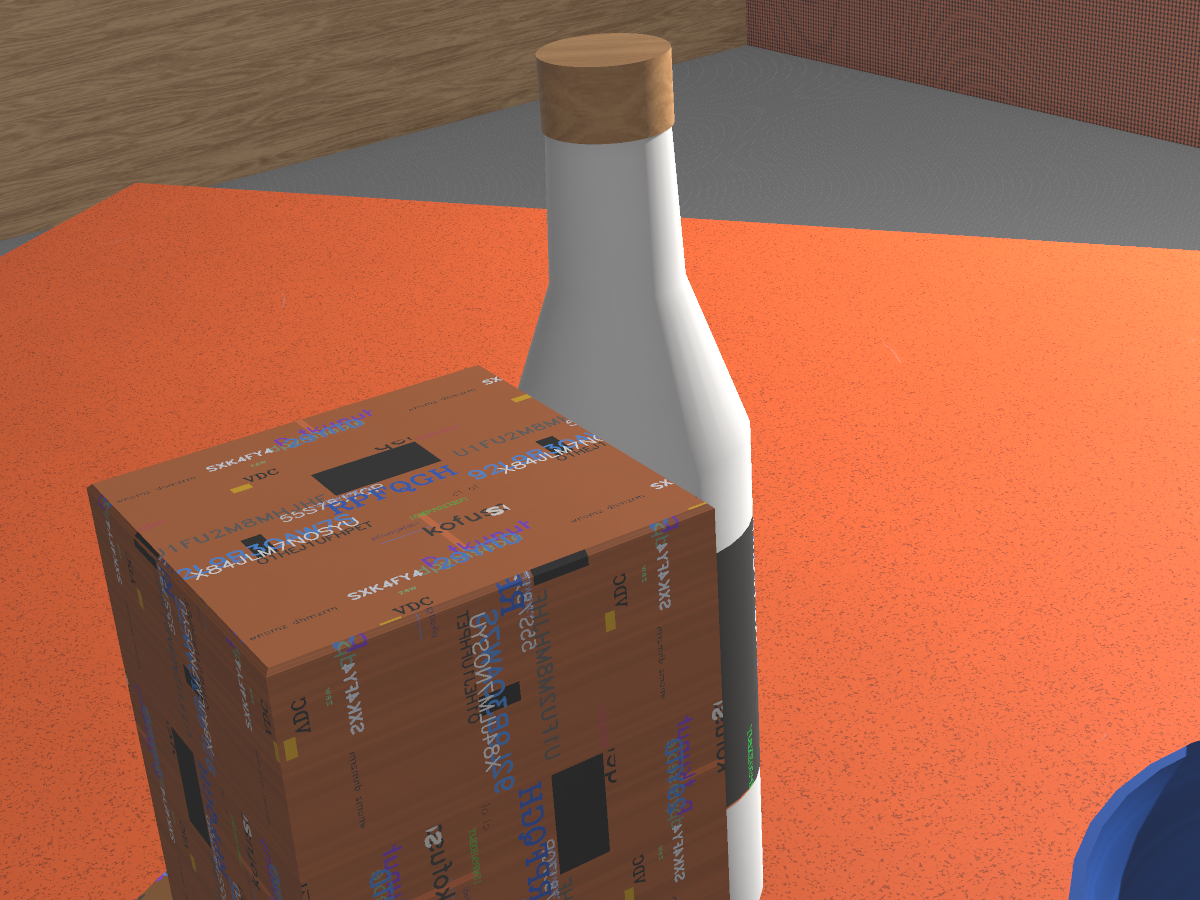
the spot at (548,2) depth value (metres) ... 4.057
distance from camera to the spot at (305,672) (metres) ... 0.241
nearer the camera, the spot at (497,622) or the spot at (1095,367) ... spot at (497,622)
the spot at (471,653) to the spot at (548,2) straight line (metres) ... 3.938
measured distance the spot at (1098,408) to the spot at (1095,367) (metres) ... 0.042
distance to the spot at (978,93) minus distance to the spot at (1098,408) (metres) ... 3.161
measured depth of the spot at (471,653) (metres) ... 0.256
